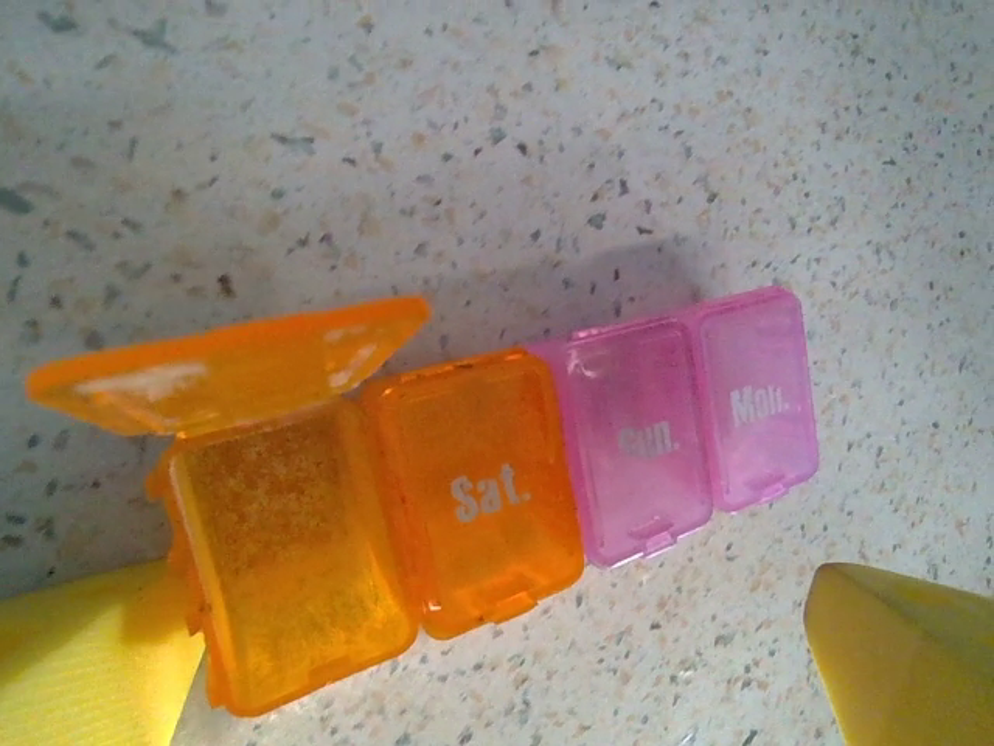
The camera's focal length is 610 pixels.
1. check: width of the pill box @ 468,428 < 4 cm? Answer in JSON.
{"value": true}
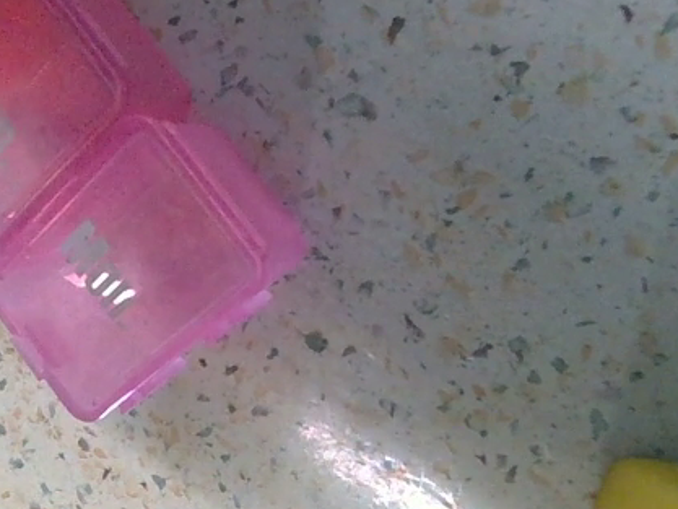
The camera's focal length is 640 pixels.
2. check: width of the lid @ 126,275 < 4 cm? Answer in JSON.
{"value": true}
